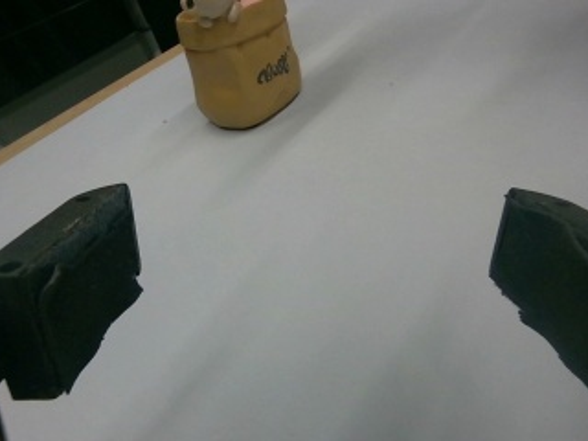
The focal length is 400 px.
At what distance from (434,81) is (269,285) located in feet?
0.652

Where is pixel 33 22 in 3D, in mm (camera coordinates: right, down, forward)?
(-941, -715, 1413)

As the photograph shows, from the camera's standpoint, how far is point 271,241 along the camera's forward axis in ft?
0.675

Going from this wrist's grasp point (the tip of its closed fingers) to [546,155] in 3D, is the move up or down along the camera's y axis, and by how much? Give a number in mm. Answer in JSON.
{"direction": "up", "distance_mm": 36}

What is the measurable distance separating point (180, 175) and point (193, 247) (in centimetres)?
7.6

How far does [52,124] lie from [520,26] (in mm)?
482

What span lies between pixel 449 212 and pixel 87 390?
0.180m

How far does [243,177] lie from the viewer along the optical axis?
0.253 metres

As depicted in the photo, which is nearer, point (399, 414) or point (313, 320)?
point (399, 414)

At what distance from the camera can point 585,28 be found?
0.294m

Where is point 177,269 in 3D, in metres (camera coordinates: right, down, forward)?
(-0.061, 0.025, 0.206)

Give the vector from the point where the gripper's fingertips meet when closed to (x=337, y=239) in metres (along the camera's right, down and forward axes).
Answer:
(0.013, 0.007, 0.084)

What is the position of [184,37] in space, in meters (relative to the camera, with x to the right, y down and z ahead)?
(-0.073, -0.122, 0.264)

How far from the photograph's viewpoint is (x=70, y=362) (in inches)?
2.87

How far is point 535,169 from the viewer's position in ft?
0.658

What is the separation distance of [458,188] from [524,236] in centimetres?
12.8

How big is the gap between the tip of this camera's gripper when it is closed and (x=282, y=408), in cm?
7.3

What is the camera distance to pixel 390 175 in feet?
0.729

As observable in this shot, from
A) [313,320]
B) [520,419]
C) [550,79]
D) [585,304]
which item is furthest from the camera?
[550,79]

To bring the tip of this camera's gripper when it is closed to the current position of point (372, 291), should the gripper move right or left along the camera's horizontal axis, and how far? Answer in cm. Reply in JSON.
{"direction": "right", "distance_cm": 2.5}

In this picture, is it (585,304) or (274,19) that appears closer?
(585,304)

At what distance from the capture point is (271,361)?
0.156 metres

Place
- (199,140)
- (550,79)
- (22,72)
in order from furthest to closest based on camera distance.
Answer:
1. (22,72)
2. (199,140)
3. (550,79)

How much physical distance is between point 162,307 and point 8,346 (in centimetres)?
12.5

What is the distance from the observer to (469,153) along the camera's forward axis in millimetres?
221

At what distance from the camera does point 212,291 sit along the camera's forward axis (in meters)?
0.190
